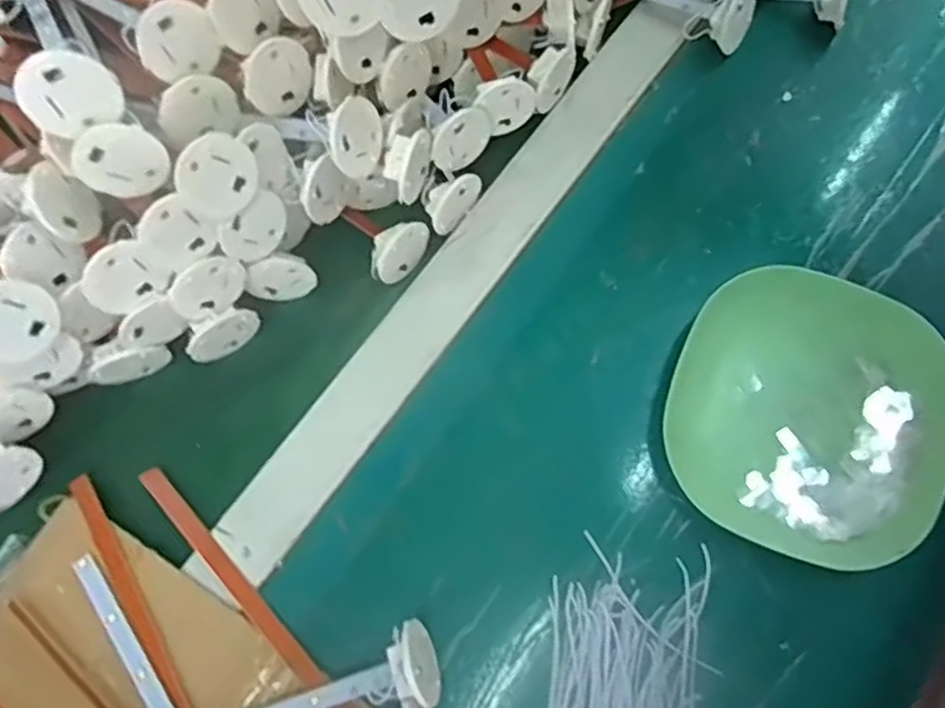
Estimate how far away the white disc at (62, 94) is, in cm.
30.5
